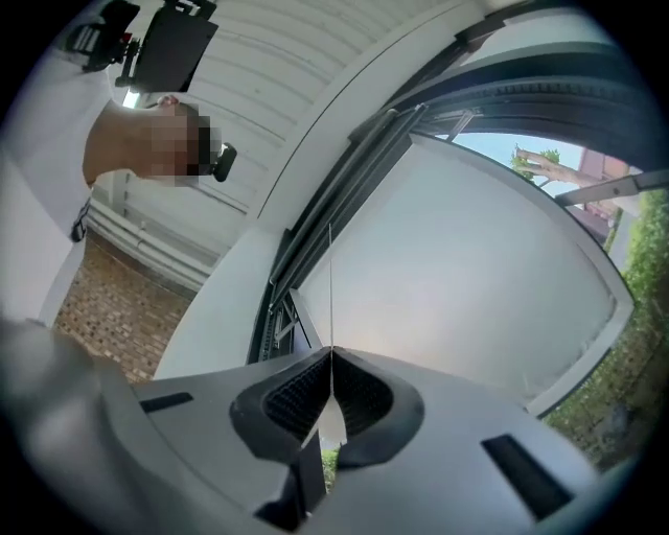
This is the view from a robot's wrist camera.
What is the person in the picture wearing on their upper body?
A white top
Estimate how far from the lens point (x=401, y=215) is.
Point (x=401, y=215) sits about 44.1 cm away.
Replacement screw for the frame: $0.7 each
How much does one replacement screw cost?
$0.7
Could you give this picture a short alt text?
A fisheye view from a gripper shows a pale panel in a dark frame, with a person in a white top off to one side.
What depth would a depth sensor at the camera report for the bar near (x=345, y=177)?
Estimated at 48.3 cm.
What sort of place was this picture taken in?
It is a white-walled space with a brownish tiled floor, beside an opening that looks out onto greenery.
